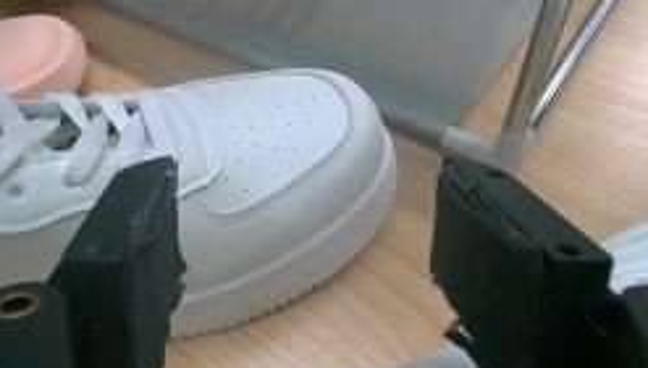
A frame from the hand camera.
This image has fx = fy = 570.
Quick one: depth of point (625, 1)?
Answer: 36.6 centimeters
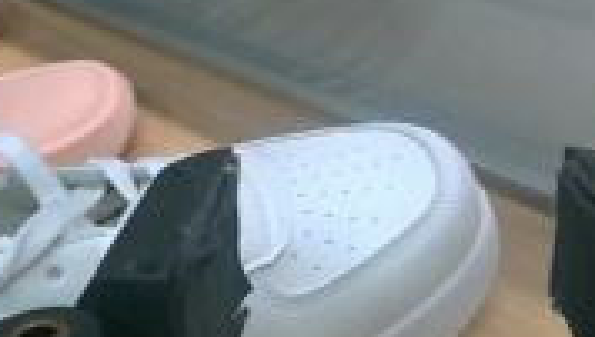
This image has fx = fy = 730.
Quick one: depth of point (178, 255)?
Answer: 7.6 centimeters
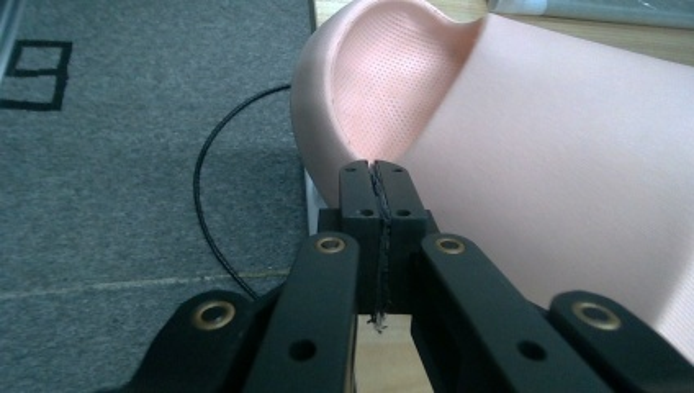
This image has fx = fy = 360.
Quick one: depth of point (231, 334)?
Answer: 5.5 centimeters
